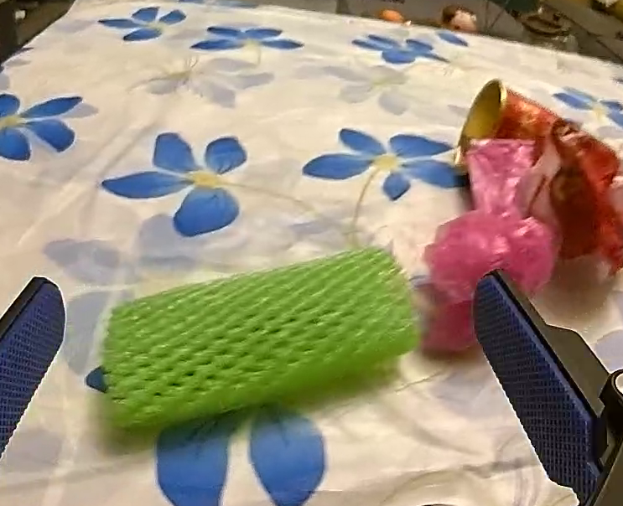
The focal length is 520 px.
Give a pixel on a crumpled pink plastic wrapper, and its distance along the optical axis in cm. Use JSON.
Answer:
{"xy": [485, 253], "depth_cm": 21.1}

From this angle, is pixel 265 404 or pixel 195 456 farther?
pixel 265 404

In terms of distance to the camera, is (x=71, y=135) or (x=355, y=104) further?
(x=355, y=104)

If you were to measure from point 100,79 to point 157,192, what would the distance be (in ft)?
0.558

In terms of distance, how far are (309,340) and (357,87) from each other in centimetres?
30.1

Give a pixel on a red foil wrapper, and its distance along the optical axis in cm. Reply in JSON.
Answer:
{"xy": [594, 194], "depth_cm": 23.2}

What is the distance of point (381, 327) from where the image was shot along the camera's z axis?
19.8 centimetres

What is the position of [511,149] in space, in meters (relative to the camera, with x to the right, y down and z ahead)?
(0.112, -0.053, 0.266)

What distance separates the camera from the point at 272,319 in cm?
19.3

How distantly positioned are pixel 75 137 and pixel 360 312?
236 millimetres

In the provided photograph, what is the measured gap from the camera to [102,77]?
389 mm

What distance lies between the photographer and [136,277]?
236 millimetres

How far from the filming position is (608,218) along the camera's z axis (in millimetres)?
234

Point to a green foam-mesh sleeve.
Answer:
(259, 345)

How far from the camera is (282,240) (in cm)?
27.2

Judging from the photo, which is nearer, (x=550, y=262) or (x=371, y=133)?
(x=550, y=262)

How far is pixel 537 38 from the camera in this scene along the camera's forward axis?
928 mm

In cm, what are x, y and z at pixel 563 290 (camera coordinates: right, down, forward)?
(14.2, 2.7, 26.7)

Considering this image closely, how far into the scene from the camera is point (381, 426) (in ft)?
0.646

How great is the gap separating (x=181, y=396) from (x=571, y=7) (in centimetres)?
264.8
